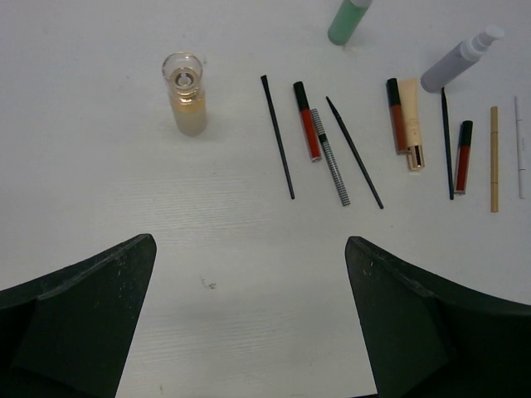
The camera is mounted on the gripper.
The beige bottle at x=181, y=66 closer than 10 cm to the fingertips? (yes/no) No
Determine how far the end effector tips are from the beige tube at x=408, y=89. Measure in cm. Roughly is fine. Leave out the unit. 38
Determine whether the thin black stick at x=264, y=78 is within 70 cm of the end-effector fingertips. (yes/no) Yes
